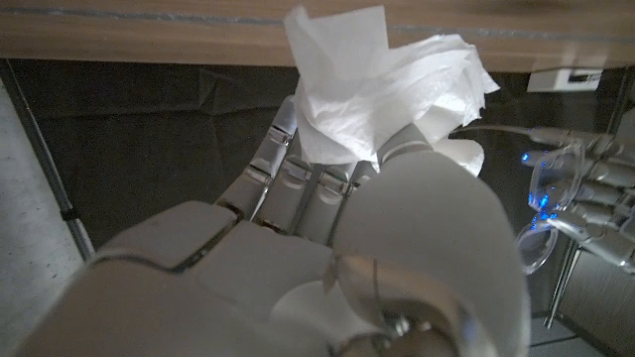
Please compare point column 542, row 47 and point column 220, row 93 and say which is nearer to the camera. point column 542, row 47
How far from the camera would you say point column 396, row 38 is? 322 mm
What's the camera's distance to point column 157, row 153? 522 mm
